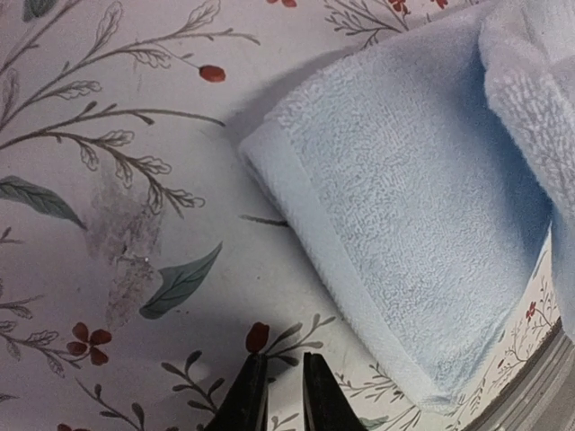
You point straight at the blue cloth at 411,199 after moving 4.6 cm to the right and 4.6 cm up.
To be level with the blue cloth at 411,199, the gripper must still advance 3.4 cm.
